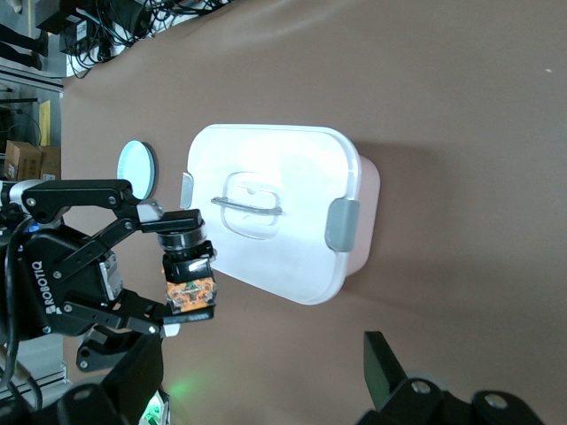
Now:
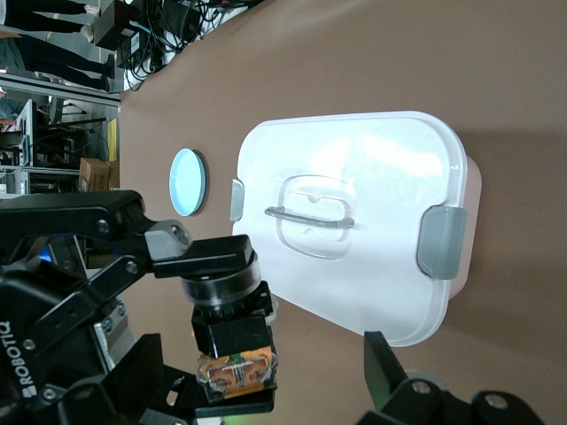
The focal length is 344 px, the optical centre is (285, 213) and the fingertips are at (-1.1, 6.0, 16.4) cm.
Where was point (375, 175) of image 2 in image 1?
[298, 174]
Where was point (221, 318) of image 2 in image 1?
[181, 259]
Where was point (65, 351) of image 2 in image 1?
[78, 281]
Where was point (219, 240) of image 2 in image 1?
[180, 212]
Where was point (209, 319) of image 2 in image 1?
[174, 259]
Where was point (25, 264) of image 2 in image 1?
[53, 224]
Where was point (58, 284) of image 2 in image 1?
[74, 238]
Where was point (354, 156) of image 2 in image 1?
[283, 158]
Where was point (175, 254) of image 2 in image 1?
[155, 218]
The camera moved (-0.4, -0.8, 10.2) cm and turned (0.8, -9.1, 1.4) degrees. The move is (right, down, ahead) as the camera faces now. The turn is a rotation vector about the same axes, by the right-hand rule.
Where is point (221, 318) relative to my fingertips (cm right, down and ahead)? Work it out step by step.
Match in image 1: (181, 259)
Lens distortion: small
With the camera's turn undone = (181, 259) rotated by (-0.8, 9.1, -1.4) degrees = (239, 264)
Parallax in y = 264 − 318 = -54 px
Pixels from centre = 264 − 213 = 51 px
Depth = (focal length × move down − pixels from centre × move ahead) / parallax = (344 × (-0.8) − 51 × 10.2) / (-54) = (-275.2 − 520.2) / (-54) = -795.4 / (-54) = 14.7 cm
Right of the camera = (x − centre x) × depth / focal length = (221 − 285) × 14.7 / 344 = -2.7 cm
Down from the camera = (y − centre y) × depth / focal length = (318 − 213) × 14.7 / 344 = 4.5 cm
Offset = (right, down, depth) − fingertips = (-2.7, 4.5, 14.7) − (-1.1, 6.0, 16.4) = (-1.6, -1.5, -1.7) cm
Between the fingers? maybe
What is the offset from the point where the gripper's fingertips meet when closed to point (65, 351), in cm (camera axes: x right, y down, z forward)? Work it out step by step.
Match in image 1: (78, 281)
Lens distortion: small
With the camera's turn undone = (78, 281) rotated by (-0.8, 9.1, -1.4) degrees = (148, 285)
Parallax in x = 148 − 65 = 83 px
Pixels from centre = 148 − 285 = -137 px
Depth = (focal length × move right − pixels from centre × move ahead) / parallax = (344 × (-0.4) − (-137) × 10.2) / 83 = (-137.6 − (-1397.4)) / 83 = 1259.8 / 83 = 15.2 cm
Right of the camera ≈ -9.9 cm
Down from the camera ≈ 6.2 cm
Offset = (right, down, depth) − fingertips = (-9.9, 6.2, 15.2) − (-1.1, 6.0, 16.4) = (-8.8, 0.2, -1.2) cm
Between the fingers? no
